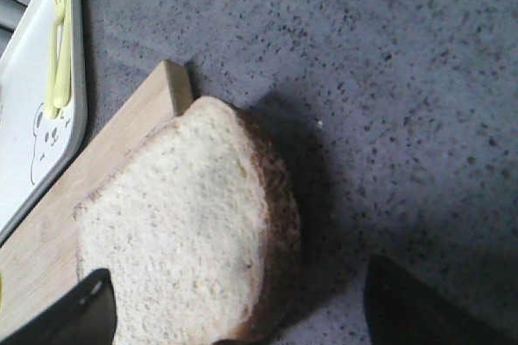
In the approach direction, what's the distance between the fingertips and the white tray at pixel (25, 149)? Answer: ~0.336 m
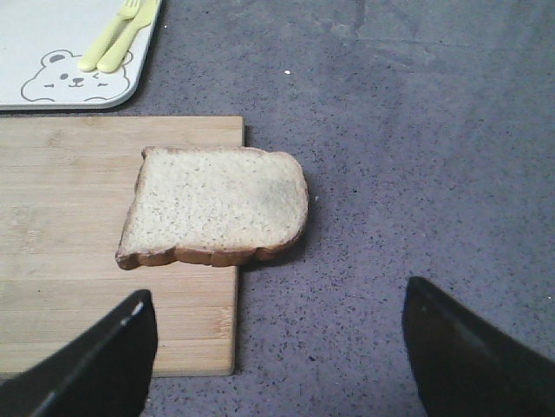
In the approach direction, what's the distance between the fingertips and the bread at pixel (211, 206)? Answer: ~0.208 m
